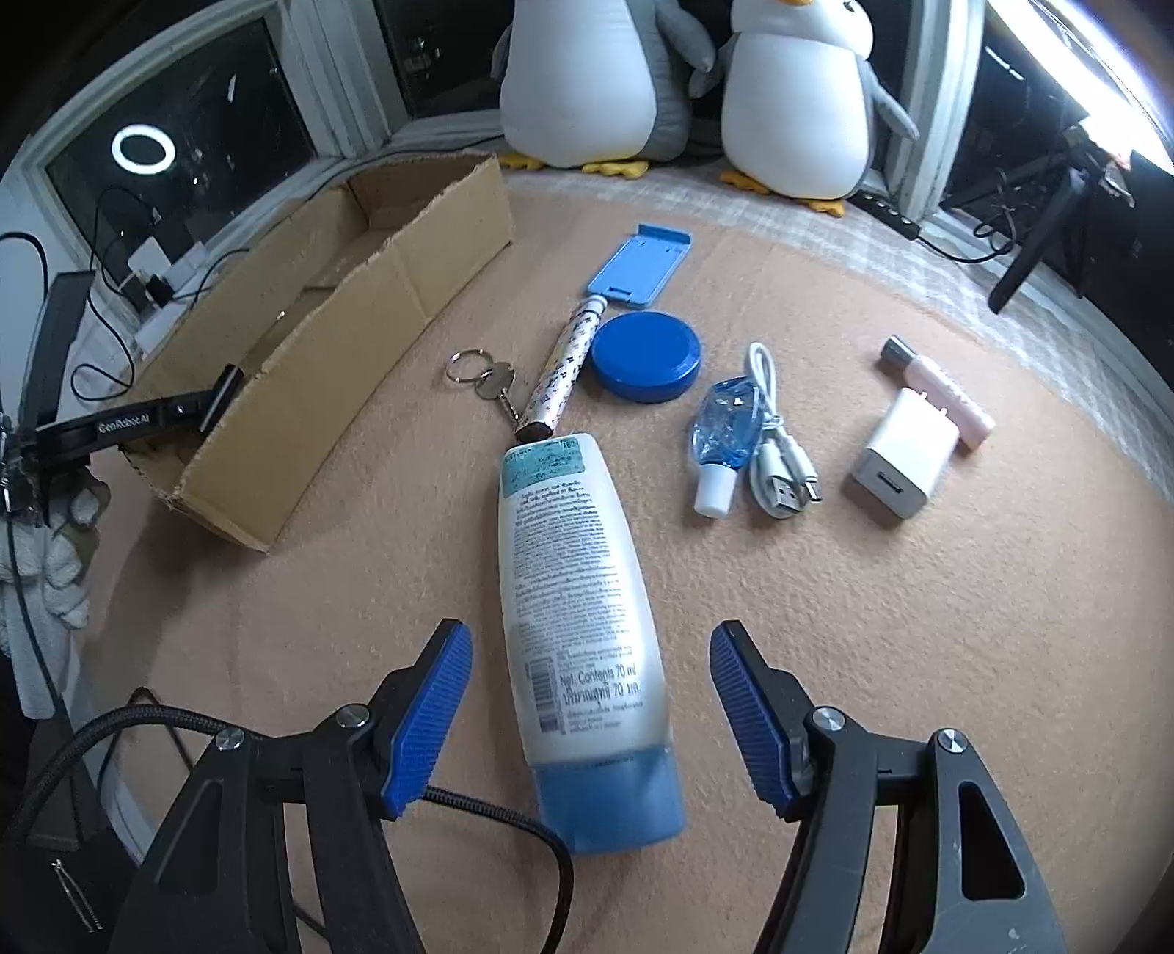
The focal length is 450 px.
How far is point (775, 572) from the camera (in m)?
0.154
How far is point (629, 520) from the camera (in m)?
0.169
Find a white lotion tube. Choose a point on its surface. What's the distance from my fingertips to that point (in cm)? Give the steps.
Where the fingertips would meet: at (593, 634), depth: about 12.9 cm
White lotion tube: at (580, 610), depth: about 12.9 cm
Forward = object depth - fingertip depth = 12.9 - 12.9 = 0.0 cm
Right of the fingertips: about -0.4 cm
Down from the fingertips: about -0.7 cm
Straight-line distance = sqrt(forward^2 + right^2 + down^2) = sqrt(0.0^2 + (-0.4)^2 + (-0.7)^2) = 0.8 cm
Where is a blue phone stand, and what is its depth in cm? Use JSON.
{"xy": [639, 268], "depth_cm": 22.9}
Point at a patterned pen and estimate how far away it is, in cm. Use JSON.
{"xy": [562, 371], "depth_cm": 17.9}
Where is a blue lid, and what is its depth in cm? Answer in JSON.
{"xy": [646, 357], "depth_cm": 18.7}
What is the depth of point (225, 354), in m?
0.231
